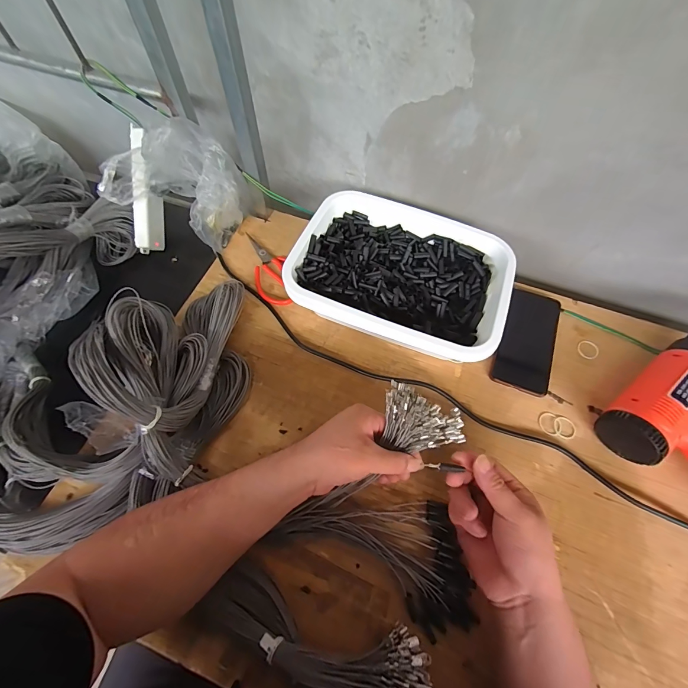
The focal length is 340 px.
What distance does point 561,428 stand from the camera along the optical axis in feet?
1.490

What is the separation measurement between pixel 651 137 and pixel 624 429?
341 millimetres

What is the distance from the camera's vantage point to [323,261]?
1.586 ft

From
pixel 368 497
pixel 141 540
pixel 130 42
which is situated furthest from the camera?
pixel 130 42

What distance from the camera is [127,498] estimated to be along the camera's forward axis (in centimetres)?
39.8

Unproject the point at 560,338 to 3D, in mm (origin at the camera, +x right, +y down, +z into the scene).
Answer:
(322, -8, 510)

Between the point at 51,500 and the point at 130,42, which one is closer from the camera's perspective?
the point at 51,500

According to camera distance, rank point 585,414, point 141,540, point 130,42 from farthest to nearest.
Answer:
1. point 130,42
2. point 585,414
3. point 141,540

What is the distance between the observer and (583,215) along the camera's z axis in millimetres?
497

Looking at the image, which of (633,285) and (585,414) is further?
(633,285)

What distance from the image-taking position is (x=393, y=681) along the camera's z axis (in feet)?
1.020

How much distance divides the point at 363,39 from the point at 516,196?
0.290 meters

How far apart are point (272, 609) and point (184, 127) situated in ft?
2.054

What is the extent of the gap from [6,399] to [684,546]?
90.6 centimetres

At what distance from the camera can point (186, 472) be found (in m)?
0.384

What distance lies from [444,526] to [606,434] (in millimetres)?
234

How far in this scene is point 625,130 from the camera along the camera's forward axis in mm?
399

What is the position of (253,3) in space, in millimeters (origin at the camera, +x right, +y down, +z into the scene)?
(-113, -423, 426)

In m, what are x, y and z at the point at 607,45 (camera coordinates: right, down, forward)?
(0.268, -0.303, 0.349)

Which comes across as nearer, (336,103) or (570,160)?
(570,160)

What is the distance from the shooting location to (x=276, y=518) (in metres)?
0.356

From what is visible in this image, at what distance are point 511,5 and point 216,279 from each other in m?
0.498

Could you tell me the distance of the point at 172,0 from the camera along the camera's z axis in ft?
1.510
